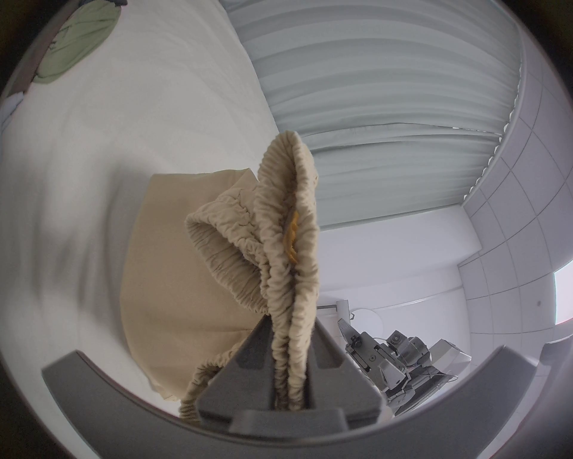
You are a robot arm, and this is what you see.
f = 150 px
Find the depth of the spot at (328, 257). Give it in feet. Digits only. 7.0
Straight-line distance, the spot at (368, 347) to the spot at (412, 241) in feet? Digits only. 7.6
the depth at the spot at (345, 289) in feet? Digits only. 7.3
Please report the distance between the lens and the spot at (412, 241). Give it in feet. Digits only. 6.0
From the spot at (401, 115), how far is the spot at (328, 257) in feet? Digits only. 6.0
